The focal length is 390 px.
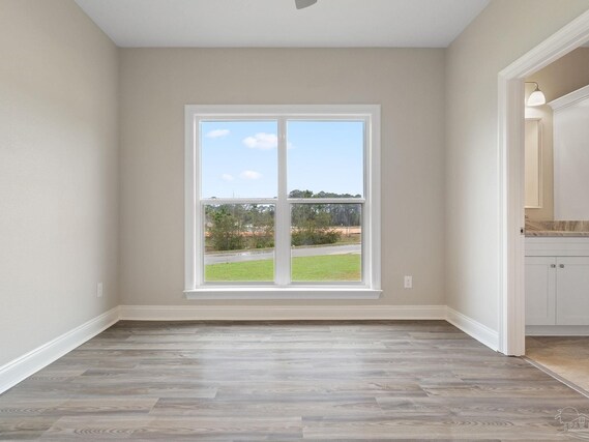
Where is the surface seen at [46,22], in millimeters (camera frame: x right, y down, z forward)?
(-1739, -1391, 2671)

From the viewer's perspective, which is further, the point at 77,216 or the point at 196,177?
the point at 196,177

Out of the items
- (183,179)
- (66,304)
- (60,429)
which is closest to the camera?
(60,429)

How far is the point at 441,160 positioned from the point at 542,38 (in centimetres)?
156

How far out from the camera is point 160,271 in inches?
153

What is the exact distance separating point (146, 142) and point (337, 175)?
1.97 m

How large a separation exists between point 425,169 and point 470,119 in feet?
2.13

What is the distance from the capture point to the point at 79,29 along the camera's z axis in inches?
123

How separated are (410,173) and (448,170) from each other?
0.37m

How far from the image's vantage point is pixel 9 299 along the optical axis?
7.59 feet

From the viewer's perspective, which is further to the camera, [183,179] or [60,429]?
[183,179]

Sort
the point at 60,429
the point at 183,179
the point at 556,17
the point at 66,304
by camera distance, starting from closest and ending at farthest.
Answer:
the point at 60,429 < the point at 556,17 < the point at 66,304 < the point at 183,179

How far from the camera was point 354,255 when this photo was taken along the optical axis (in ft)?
13.5

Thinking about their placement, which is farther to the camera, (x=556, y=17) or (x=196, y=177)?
(x=196, y=177)

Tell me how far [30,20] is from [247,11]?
62.3 inches

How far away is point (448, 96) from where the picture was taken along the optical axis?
391cm

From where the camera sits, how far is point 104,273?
355cm

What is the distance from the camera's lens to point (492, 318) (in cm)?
316

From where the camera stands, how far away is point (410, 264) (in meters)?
3.98

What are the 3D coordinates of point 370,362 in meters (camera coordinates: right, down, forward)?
(0.53, 1.00, 2.76)

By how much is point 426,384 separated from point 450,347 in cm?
84

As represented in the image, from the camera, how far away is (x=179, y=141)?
12.7ft

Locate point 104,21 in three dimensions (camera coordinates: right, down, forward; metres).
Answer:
(-1.66, -1.74, 3.33)
